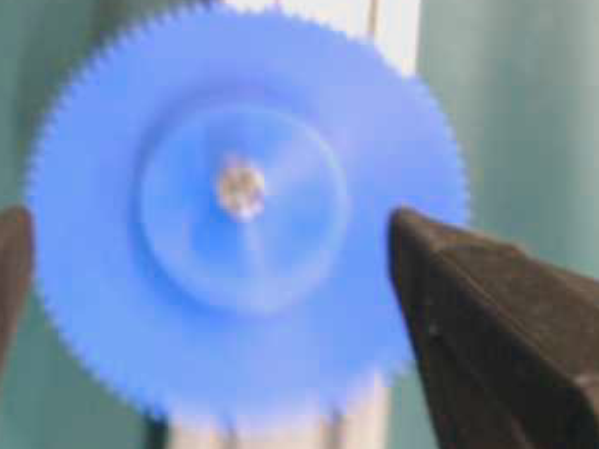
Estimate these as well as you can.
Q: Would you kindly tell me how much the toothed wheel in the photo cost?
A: I'm sorry, but the photo doesn't show what the toothed wheel cost, so I can't tell.
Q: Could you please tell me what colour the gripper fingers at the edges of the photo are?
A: Dark brownish grey
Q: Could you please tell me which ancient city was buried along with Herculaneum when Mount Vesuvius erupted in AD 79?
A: Pompeii
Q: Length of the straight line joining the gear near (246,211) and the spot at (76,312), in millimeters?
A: 56 millimetres
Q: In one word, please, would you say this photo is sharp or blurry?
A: Blurry
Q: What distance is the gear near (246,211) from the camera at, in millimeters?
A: 288 millimetres
